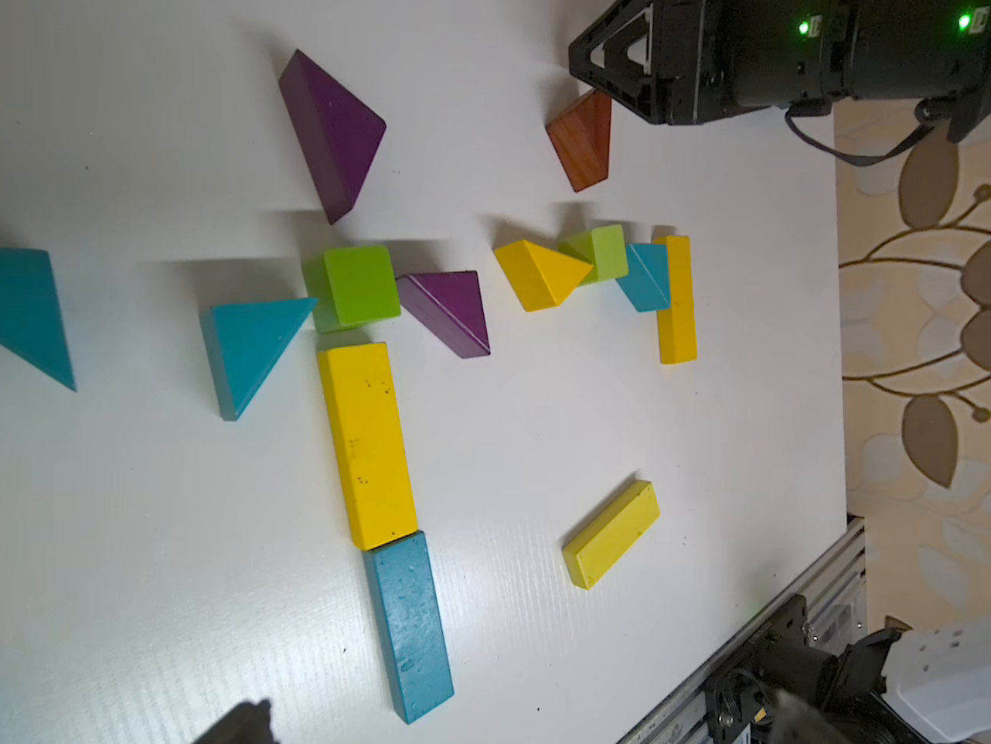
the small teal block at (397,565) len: 0.09 meters
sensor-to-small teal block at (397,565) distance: 0.26 meters
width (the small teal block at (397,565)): 0.03 meters
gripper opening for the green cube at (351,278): 0.04 meters
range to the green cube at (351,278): 0.22 meters
